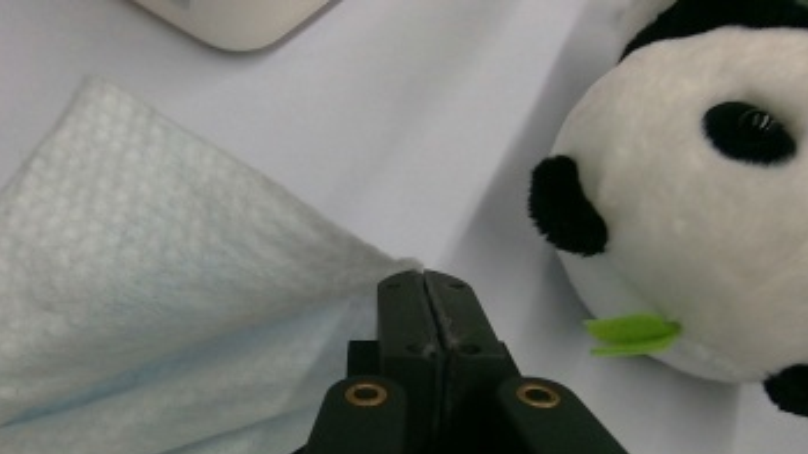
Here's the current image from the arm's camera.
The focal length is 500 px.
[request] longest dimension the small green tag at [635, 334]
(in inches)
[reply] Around 1.2 inches long.
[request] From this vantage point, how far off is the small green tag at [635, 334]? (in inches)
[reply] It's about 6.8 inches away.
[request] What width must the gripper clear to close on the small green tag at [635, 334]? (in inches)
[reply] Close to 0.5 inches.
